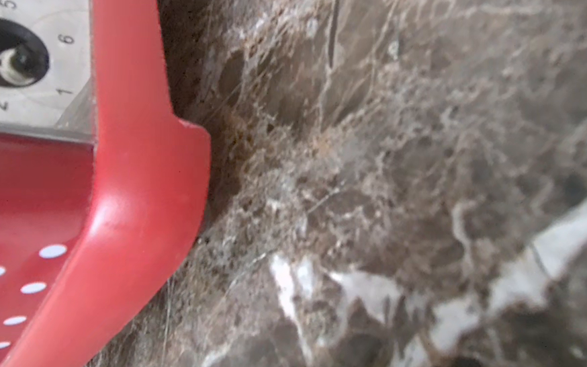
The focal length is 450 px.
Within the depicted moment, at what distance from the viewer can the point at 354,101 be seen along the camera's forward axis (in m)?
0.105

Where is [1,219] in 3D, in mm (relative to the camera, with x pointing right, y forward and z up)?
(-68, 111, -7)

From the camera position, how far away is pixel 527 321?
2.88 inches

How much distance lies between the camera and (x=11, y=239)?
0.116 metres

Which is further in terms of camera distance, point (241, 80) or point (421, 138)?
point (241, 80)

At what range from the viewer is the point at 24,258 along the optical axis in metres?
0.123

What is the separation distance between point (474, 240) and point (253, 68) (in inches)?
3.38

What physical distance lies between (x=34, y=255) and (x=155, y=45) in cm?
6.1

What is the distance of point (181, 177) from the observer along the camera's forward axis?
121 millimetres

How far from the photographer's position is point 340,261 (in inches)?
4.21

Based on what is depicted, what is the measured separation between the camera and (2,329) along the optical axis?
6.17 inches

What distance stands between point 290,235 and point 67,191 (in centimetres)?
5.7

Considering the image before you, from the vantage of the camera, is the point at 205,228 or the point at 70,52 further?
the point at 205,228

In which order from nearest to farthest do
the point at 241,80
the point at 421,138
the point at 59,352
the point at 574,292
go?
1. the point at 574,292
2. the point at 421,138
3. the point at 241,80
4. the point at 59,352

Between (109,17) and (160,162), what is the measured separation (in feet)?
0.153

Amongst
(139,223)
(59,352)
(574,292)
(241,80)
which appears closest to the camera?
(574,292)

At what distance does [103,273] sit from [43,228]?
22 mm

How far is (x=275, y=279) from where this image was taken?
12.6 centimetres

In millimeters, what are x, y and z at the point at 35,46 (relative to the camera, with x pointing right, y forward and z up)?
(-68, 121, 34)

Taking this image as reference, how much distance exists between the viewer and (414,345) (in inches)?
3.55

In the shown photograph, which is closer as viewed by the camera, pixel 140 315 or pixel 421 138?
pixel 421 138

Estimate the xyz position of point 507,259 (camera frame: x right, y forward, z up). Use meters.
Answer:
(0.036, 0.076, -0.012)

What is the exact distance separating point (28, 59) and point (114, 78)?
0.068ft
